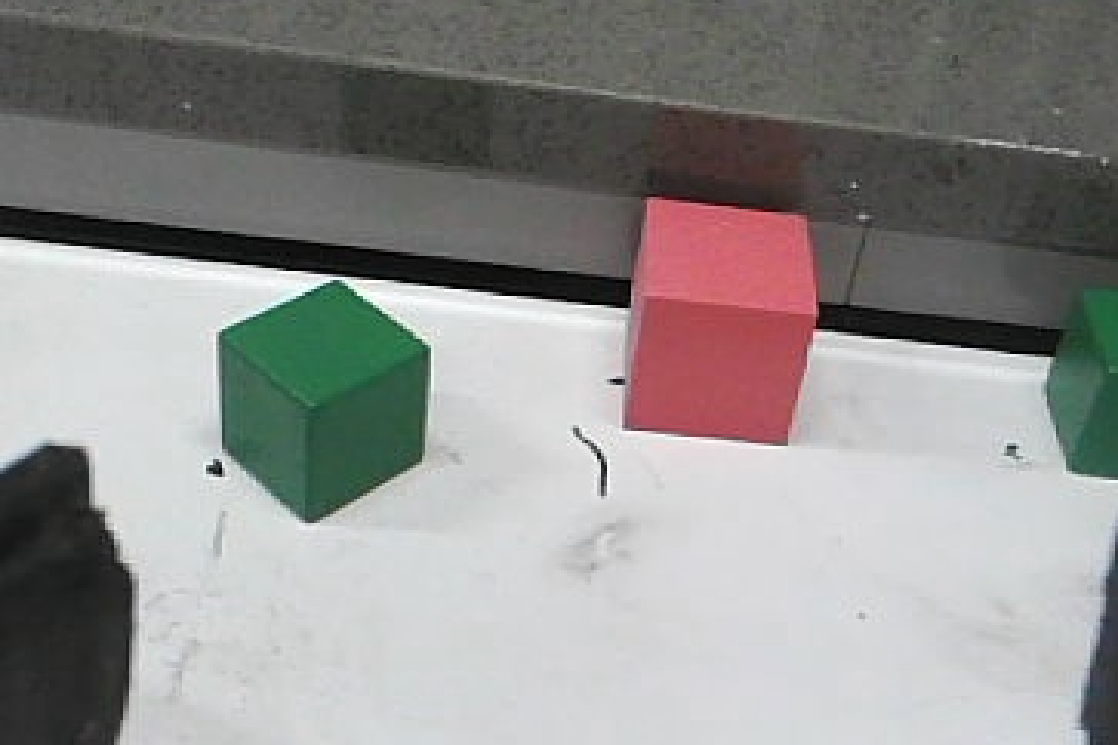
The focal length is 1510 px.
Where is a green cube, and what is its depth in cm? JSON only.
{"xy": [321, 398], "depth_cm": 45.5}
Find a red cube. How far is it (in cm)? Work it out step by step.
Pixel: (719, 315)
Endpoints: (711, 435), (734, 209)
Size in pixels = sqrt((734 - 711)**2 + (435 - 209)**2) = 227 px
Physical size ~ 8.1 cm
Distance from the camera = focal length * physical size / size in pixels = 1510 * 8.1 / 227 = 53.9 cm
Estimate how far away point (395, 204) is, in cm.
57.4
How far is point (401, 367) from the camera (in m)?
0.474
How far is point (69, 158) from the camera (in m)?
0.566
